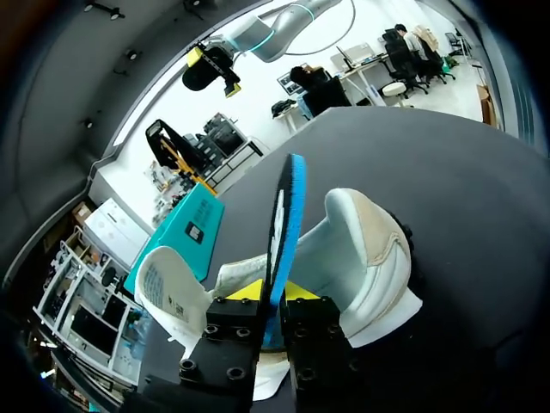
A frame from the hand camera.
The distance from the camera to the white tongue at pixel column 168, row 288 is 11 centimetres.
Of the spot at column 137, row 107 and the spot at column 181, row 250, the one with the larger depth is the spot at column 137, row 107.
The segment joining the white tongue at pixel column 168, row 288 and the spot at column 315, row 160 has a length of 43 centimetres.
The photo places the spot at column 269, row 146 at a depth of 291 centimetres.
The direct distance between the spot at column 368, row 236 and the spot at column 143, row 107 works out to 348 centimetres.
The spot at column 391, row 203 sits 20 centimetres from the camera.
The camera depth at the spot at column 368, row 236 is 8 centimetres.
